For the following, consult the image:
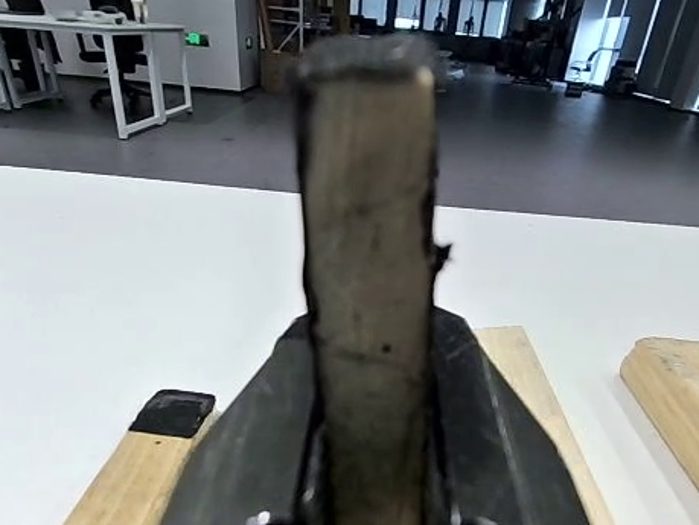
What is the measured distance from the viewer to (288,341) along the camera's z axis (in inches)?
2.94

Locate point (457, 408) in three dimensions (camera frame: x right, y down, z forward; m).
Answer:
(0.015, 0.020, 0.061)

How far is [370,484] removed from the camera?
0.208 ft

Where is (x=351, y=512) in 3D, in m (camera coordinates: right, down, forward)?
(0.000, 0.036, 0.065)

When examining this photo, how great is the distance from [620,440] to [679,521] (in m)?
0.033

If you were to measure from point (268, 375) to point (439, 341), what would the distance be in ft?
0.088

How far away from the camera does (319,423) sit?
0.203 feet

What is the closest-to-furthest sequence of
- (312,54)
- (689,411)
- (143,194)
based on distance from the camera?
(312,54)
(689,411)
(143,194)

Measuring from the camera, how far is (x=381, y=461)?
0.062 metres

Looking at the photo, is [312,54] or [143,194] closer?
[312,54]

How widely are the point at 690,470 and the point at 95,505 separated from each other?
189 mm

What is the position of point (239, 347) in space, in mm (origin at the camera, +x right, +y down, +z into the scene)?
(-48, 38, 206)

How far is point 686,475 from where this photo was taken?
0.151 meters

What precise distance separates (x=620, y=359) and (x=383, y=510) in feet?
0.610

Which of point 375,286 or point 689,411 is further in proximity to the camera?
point 689,411

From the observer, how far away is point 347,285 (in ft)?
0.183

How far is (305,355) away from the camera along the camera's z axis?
0.071 meters

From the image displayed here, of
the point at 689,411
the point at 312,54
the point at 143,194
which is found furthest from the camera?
the point at 143,194

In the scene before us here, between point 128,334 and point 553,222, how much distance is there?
279 mm

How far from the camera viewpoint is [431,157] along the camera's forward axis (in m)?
0.050

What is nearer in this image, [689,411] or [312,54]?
[312,54]

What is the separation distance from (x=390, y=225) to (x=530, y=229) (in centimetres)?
29.4

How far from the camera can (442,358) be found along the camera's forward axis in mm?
69
